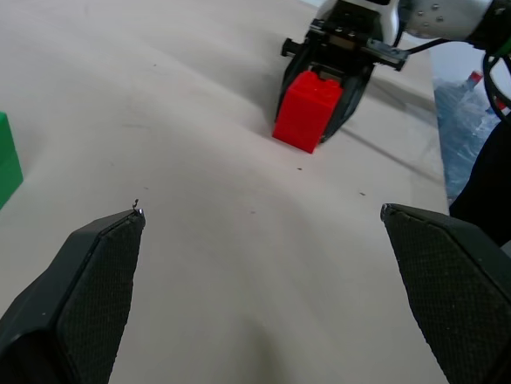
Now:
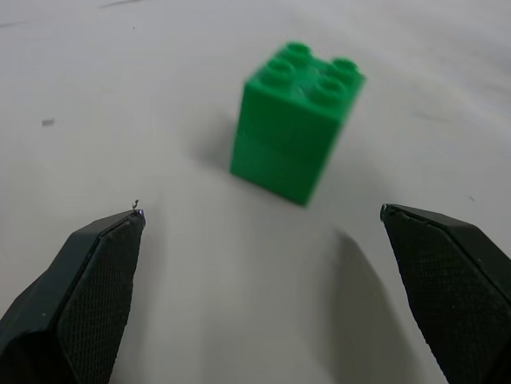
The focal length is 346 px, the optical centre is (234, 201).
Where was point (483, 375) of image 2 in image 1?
on the gripper
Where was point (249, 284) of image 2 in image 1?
out of view
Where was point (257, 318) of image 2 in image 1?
out of view
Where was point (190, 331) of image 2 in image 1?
out of view
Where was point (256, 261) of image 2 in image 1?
out of view
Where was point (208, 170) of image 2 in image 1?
out of view
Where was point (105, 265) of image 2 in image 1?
on the gripper
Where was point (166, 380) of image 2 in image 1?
out of view
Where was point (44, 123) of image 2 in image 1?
out of view
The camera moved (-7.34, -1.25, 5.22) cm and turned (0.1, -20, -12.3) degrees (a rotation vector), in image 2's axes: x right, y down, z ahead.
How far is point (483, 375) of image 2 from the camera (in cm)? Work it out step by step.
Match in image 1: it moves with the camera, so can't triangulate
Estimated depth ≈ 6.1 cm
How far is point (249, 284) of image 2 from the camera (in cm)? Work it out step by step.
Match in image 1: out of view, so can't triangulate
Estimated depth ≈ 10.7 cm
